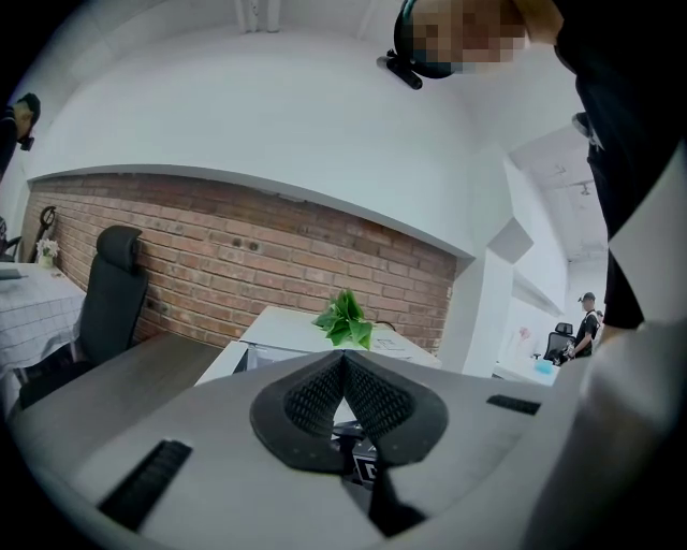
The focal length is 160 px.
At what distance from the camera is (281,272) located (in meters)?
0.623

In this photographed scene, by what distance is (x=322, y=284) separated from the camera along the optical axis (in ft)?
2.182

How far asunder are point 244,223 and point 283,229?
16.6cm

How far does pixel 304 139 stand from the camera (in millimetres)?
485

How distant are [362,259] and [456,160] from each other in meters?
0.789

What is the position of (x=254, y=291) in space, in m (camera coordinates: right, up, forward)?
(-0.350, -0.075, 0.595)

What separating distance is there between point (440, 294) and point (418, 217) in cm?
48.4

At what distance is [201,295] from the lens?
53.3 cm

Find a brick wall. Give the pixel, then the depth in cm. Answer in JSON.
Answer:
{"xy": [215, 258], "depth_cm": 55.1}

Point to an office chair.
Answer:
(112, 300)

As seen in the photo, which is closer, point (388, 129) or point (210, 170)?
point (210, 170)

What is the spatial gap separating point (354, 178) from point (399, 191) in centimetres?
19.0

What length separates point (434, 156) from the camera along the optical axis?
2.095 ft

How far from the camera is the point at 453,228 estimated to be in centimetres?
66.3

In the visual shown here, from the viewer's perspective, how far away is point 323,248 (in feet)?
2.187

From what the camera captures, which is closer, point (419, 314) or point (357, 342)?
point (357, 342)

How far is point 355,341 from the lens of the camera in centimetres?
33.2

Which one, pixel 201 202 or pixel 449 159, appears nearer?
pixel 201 202

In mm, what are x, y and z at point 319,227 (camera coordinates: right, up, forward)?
(-100, 191, 661)
